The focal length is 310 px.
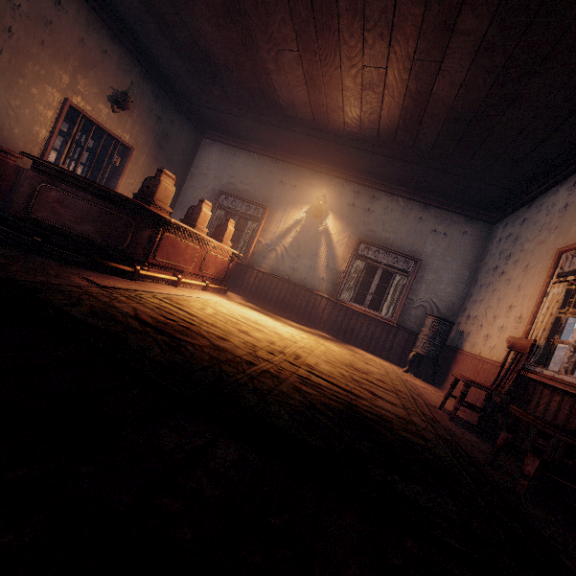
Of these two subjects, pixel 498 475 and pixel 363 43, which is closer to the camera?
pixel 498 475

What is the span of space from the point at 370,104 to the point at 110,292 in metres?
4.74

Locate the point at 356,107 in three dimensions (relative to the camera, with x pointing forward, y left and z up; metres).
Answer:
(5.15, -1.14, 3.05)

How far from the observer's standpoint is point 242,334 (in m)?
3.42

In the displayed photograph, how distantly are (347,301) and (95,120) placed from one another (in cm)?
641

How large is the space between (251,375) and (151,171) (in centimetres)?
706

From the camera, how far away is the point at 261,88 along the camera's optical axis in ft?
18.6

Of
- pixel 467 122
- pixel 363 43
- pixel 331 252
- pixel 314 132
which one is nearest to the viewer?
pixel 363 43

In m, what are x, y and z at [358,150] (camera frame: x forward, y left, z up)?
(6.49, -1.50, 2.92)

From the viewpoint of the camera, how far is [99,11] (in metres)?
4.97

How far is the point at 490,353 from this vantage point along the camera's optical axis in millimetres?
4769

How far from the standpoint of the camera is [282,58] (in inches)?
185

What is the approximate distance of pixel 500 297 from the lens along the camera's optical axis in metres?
5.18

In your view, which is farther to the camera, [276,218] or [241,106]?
[276,218]

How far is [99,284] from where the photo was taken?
3.00 m

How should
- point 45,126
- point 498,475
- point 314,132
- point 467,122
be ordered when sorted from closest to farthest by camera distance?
point 498,475, point 467,122, point 45,126, point 314,132

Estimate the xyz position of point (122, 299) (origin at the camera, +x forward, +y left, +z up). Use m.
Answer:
(2.75, 1.51, -0.10)

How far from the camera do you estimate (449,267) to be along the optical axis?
708cm

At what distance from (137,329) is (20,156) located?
3.87 metres

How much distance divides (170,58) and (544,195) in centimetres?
719

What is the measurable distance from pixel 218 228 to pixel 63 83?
11.4 feet

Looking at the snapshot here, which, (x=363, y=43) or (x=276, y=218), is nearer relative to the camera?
(x=363, y=43)

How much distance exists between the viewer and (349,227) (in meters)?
7.63
